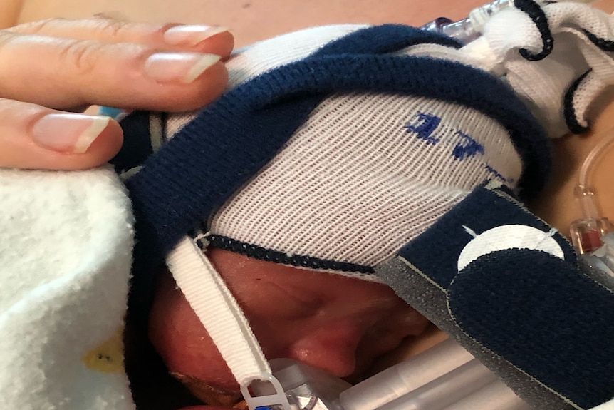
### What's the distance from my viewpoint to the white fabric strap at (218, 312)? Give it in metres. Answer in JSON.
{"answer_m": 0.17}

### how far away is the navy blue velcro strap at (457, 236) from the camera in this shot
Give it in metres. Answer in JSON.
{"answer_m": 0.17}

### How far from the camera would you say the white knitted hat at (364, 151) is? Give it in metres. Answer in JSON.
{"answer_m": 0.17}

